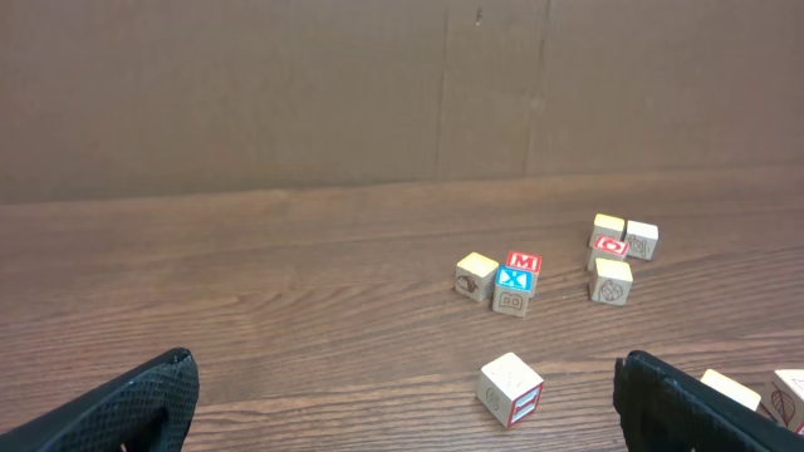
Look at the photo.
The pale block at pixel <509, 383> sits 198 mm from the gripper's fingertips.
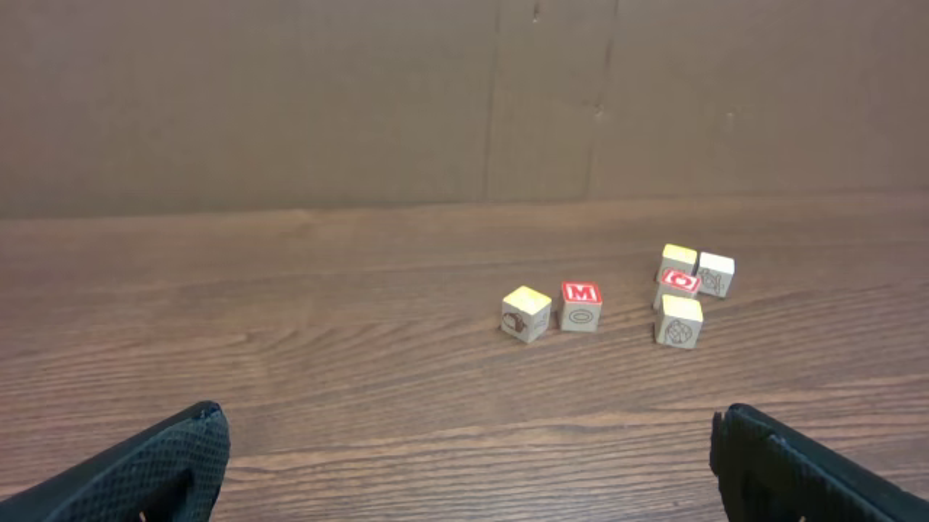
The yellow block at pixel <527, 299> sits 294 mm from the gripper's fingertips.
